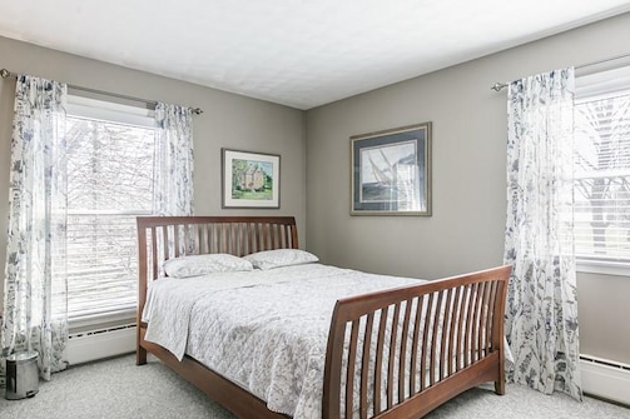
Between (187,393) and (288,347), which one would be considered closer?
(288,347)

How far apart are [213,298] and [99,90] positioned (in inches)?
86.0

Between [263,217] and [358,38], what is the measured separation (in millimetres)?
2249

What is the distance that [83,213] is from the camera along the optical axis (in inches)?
135

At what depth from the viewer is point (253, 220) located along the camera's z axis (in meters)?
4.31

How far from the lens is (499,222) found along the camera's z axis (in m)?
3.17

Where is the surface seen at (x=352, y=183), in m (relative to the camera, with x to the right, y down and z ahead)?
(0.43, -0.29, 4.40)

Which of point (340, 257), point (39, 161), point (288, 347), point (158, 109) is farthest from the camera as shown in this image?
point (340, 257)

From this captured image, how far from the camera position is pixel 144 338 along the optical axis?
3.26 metres

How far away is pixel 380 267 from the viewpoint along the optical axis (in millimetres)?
4142

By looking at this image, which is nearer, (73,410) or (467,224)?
(73,410)

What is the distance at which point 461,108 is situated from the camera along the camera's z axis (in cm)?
344

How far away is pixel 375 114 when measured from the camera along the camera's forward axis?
4.22 metres

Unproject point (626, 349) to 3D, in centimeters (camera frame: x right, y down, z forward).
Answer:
(207, 93, 254)

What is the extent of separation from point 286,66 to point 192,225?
1.77 m

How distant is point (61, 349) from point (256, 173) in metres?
2.45

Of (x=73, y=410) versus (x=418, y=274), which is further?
(x=418, y=274)

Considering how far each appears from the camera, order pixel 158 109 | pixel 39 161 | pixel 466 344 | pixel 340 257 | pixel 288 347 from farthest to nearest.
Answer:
pixel 340 257 > pixel 158 109 > pixel 39 161 > pixel 466 344 > pixel 288 347

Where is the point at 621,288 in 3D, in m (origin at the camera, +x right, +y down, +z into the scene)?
(2.06, 0.53, 2.58)

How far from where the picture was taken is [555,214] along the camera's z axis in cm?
274

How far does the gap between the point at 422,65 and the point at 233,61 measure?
5.51ft

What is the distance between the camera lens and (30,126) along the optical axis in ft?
10.1

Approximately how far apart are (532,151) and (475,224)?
764 mm
